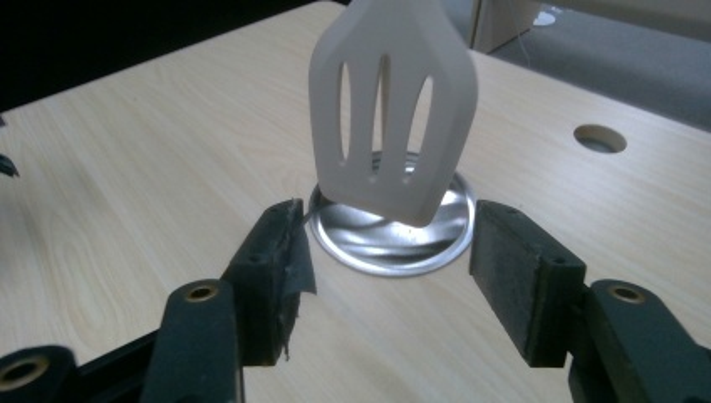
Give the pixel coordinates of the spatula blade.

(394, 108)

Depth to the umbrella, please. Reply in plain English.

I can't find the umbrella in this picture.

